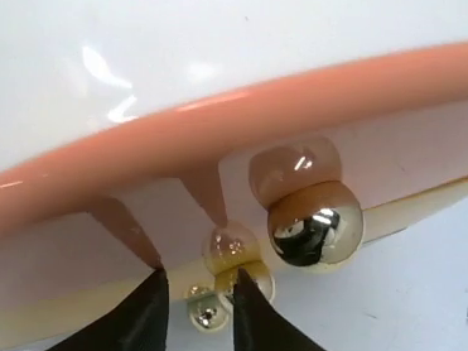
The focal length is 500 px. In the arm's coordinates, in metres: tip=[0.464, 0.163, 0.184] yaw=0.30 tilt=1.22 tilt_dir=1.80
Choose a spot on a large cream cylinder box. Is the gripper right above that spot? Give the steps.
Large cream cylinder box: at (77, 104)
Going straight down, the gripper lands at: (161, 337)
Offset right in the picture ≈ -0.032 m
Offset up in the picture ≈ 0.018 m
Picture right, in the arm's axes = (cos(yaw), sin(yaw)) = (cos(0.30), sin(0.30)) = (0.955, 0.296)
Picture up, in the arm's axes = (-sin(yaw), cos(yaw)) = (-0.296, 0.955)
Move = offset right · picture right + offset up · picture up = -0.032 · (0.955, 0.296) + 0.018 · (-0.296, 0.955) = (-0.036, 0.008) m
Goal = tip + move = (0.464, 0.163) + (-0.036, 0.008) = (0.428, 0.171) m
Length of the move = √((-0.036)² + 0.008²) = 0.037 m
Lined up (within 0.02 m)? 0.037 ≥ 0.02, so no
